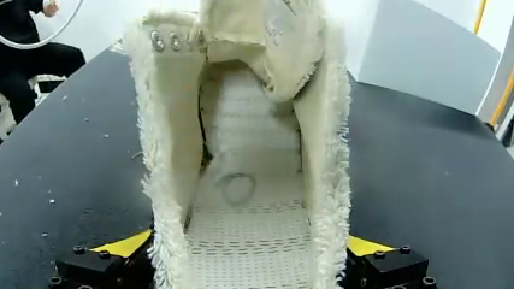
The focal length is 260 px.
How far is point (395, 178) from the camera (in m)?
0.178
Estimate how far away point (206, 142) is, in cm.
15.8
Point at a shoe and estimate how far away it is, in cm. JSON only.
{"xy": [244, 164], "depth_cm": 15.3}
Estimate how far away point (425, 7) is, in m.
0.238
